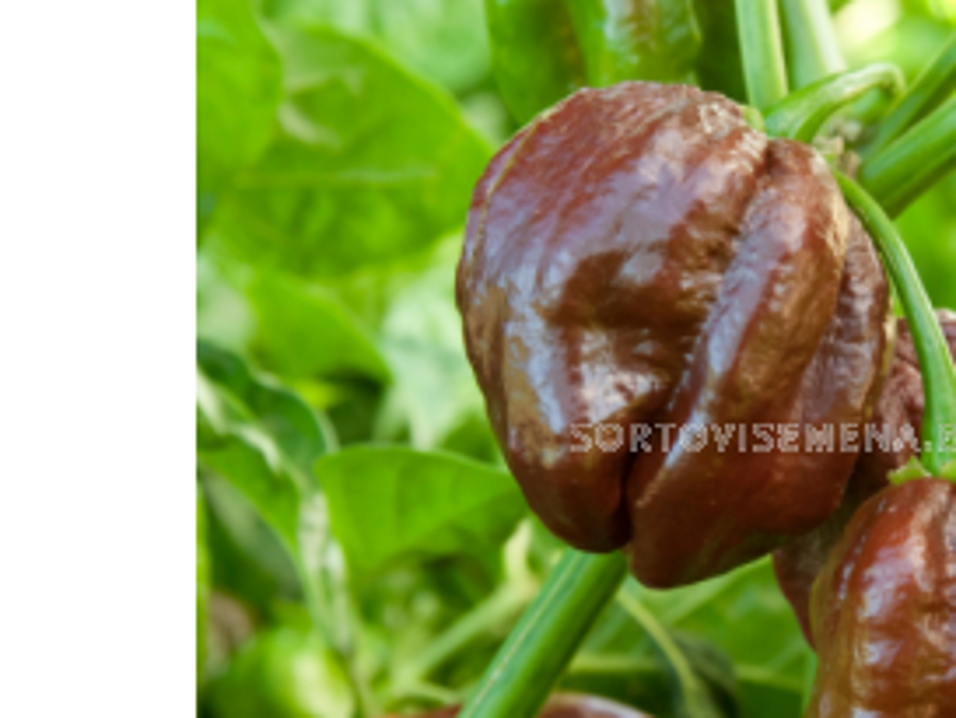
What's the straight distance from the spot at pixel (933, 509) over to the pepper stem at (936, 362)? 0.6 in
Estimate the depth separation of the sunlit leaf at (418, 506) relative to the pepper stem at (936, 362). 3.0 in
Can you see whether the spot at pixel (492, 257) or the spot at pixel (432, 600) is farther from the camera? The spot at pixel (432, 600)
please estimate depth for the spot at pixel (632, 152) 8.8 in
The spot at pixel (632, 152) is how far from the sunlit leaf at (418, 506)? 3.9 in
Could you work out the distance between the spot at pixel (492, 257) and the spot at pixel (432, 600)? 6.3 in
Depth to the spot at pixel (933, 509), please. 9.0 in
